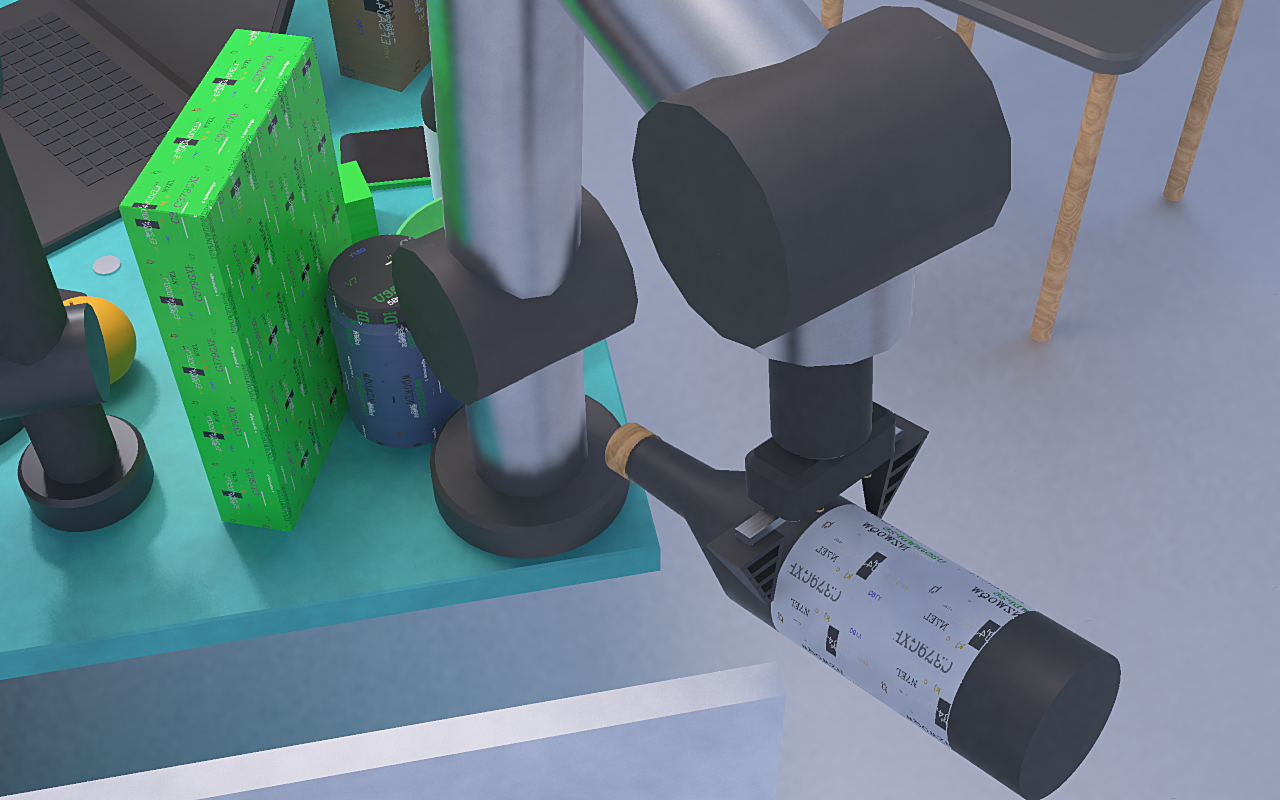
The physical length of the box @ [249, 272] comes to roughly 321 millimetres.
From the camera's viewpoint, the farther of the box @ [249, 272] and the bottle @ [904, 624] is the box.
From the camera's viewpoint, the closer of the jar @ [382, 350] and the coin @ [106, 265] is the jar.
